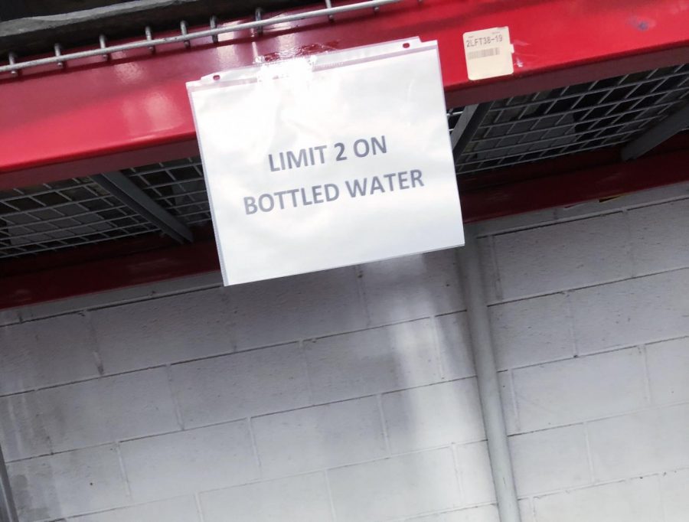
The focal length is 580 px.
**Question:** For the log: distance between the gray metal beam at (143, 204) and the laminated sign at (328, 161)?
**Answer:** Approximately 48.5 centimetres

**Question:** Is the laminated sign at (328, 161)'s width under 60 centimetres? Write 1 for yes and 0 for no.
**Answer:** 1

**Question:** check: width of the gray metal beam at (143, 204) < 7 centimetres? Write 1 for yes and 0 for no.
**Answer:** 1

